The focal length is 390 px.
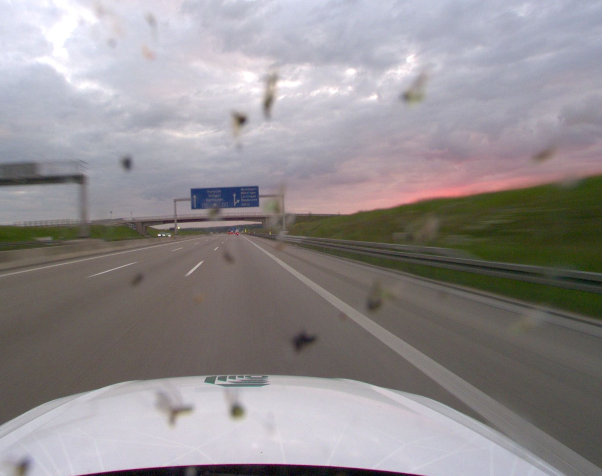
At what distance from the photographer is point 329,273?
1421 cm

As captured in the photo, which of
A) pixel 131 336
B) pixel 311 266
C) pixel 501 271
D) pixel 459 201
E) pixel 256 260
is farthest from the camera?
pixel 459 201

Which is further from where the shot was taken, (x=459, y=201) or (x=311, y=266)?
(x=459, y=201)

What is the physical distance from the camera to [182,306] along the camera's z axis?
7.63 meters

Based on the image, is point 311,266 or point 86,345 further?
point 311,266

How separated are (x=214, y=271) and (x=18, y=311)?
7757 mm

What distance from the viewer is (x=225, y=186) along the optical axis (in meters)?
71.8

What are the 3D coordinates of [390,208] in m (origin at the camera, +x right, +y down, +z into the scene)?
(7.08, -2.49, 34.66)

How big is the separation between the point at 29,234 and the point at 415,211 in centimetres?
5882

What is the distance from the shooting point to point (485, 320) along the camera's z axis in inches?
275

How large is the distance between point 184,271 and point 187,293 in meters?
5.66

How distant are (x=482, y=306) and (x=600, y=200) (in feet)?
28.0

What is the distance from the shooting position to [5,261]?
49.7 ft

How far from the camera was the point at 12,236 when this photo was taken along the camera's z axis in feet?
168

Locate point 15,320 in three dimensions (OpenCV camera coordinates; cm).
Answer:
(-522, 149, 633)

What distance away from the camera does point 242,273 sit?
14094 millimetres

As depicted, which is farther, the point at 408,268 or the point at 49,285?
the point at 408,268

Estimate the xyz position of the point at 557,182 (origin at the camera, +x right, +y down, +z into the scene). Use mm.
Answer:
(11321, -2526, 20209)

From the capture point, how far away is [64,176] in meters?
25.6

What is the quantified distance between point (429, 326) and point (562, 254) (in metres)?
7.96

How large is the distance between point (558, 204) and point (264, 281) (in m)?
11.0

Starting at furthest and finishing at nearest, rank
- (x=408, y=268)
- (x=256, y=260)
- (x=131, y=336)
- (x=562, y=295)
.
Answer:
(x=256, y=260), (x=408, y=268), (x=562, y=295), (x=131, y=336)

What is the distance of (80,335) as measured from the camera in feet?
17.8
